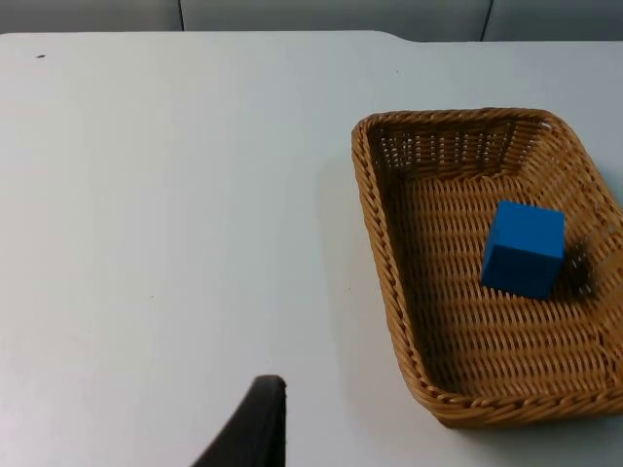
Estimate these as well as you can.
Tell me the depth offset from the blue cube seen at x=523, y=248 to point x=469, y=185. Use millimeters. No need to be exact. Leave out the unit.
Answer: 125
At what distance from the camera does the basket seen at x=375, y=224 appear? Use millimeters. No need to be exact. Leave out the unit.
Answer: 455
please estimate depth for point x=38, y=423
Use millimeters. No need to be exact. Leave out the unit.
Answer: 407
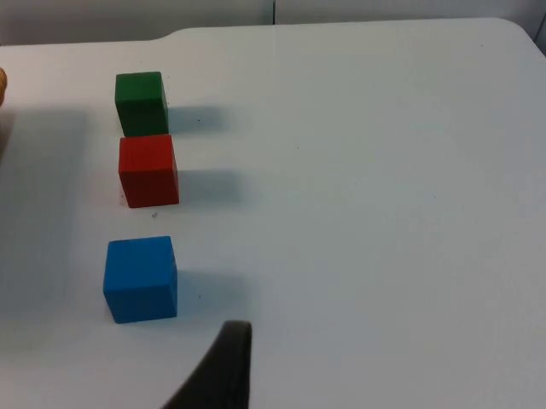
Tell me the depth offset from the red cube seen at x=149, y=169 to point x=512, y=135. Use millimeters. No need to be exact. Leave out the unit.
Answer: 116
At what distance from the camera does the green cube seen at x=141, y=102 appear? Use millimeters. No need to be exact. Leave out the unit.
Answer: 550
please estimate depth for point x=455, y=280
Use millimeters. No need to be exact. Leave out the unit.
Answer: 463
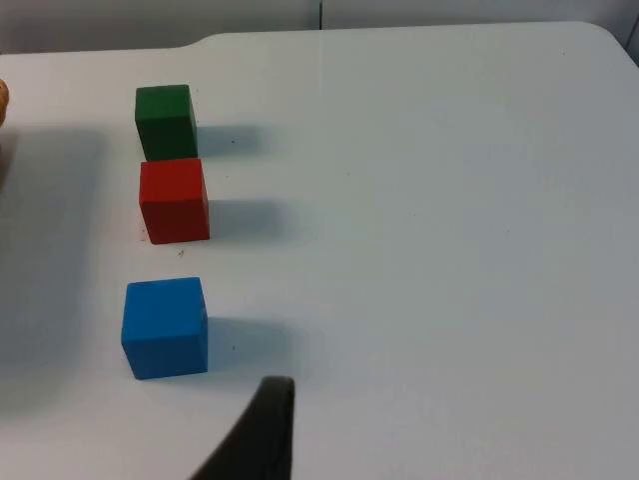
Tell me the depth offset from the blue cube seen at x=165, y=328 to point x=206, y=304. Use millimeters. No need to be exact. Leave out the unit.
Answer: 76
At what distance from the camera does point x=68, y=292 appear? Use millimeters. No need to be exact. Leave out the unit.
Answer: 483
please estimate depth for point x=51, y=460
Use millimeters. No need to be exact. Leave out the unit.
Answer: 394
